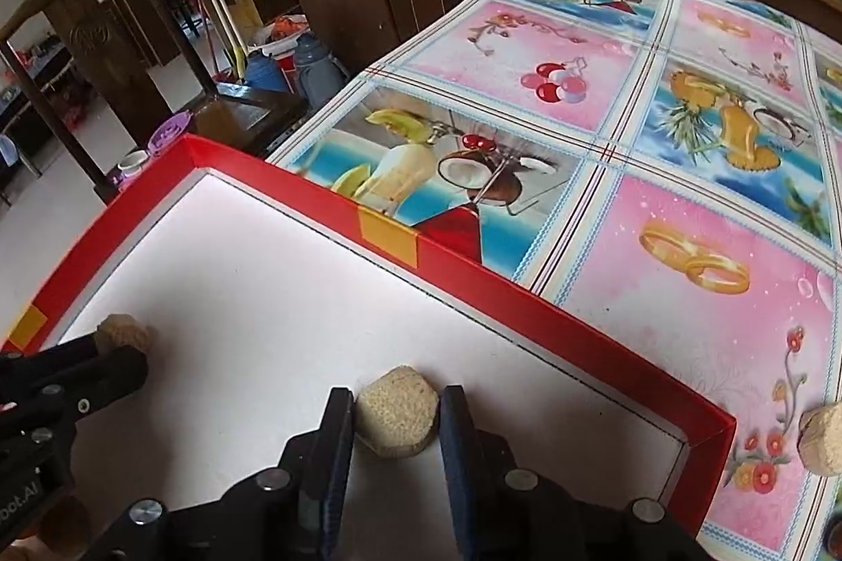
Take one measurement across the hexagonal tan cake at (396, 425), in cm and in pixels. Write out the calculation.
Real span ≈ 2.8 cm
Edges: (395, 458), (398, 365)
Span in pixels = √((398 − 395)² + (458 − 365)²) = 93 px
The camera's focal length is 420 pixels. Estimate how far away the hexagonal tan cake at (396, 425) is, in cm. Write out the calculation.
Distance = focal length × real span ÷ span in pixels = 420 × 2.8 ÷ 93 = 12.6 cm
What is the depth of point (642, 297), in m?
0.14
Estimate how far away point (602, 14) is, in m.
0.26
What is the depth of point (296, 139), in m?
0.22
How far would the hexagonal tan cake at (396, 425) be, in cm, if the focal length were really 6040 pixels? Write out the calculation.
Distance = focal length × real span ÷ span in pixels = 6040 × 2.8 ÷ 93 = 181.8 cm
